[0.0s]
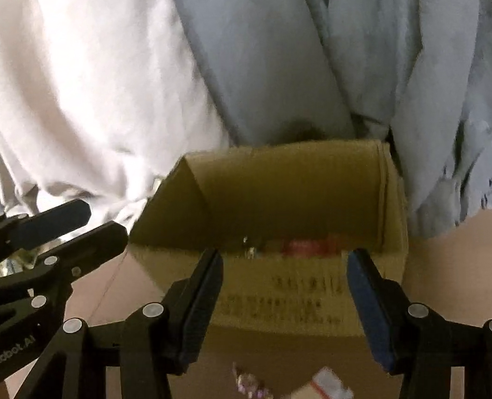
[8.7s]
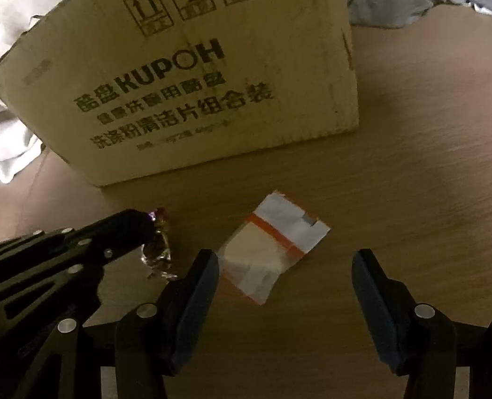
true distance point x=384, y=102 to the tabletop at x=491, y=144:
9 cm.
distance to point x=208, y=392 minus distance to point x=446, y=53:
-5 cm.
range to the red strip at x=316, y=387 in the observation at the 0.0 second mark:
23 cm.
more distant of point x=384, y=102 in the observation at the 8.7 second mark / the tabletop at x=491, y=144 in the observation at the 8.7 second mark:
Point x=384, y=102 in the observation at the 8.7 second mark.
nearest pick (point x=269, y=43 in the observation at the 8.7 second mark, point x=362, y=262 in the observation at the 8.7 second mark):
Point x=362, y=262 in the observation at the 8.7 second mark.
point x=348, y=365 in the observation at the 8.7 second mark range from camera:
12 cm.
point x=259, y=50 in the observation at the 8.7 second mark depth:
13 cm.
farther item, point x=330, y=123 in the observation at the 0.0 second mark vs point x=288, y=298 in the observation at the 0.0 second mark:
Point x=330, y=123 in the observation at the 0.0 second mark.
